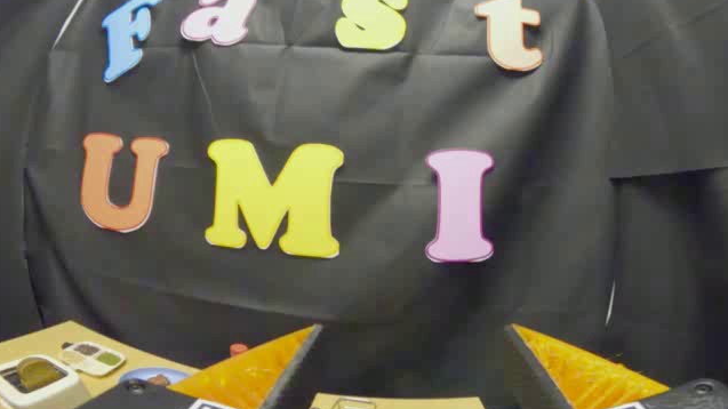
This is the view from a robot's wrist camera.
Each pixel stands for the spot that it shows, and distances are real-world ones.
the spot at pixel <482, 138>–the spot at pixel <384, 264> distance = 0.43 meters.
farther from viewpoint the spot at pixel <461, 271> vs the spot at pixel <231, 375> = The spot at pixel <461, 271>.
nearer the camera, the spot at pixel <696, 139> or the spot at pixel <482, 138> = The spot at pixel <696, 139>.
sensor-to-spot at pixel <206, 66> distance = 0.92 meters.
the spot at pixel <426, 67> camera distance = 0.89 meters.
